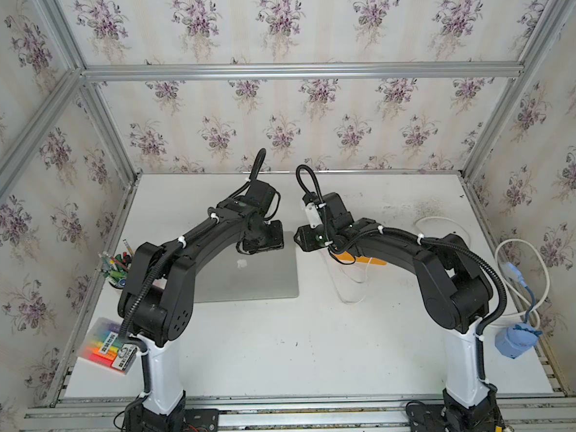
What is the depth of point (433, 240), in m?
0.591
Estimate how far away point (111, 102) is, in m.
1.041
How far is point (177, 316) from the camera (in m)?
0.519
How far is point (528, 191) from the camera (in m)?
0.989
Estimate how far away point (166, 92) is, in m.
1.031
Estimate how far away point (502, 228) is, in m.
1.092
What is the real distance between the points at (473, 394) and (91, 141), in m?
1.128
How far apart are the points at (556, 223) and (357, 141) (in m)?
0.592
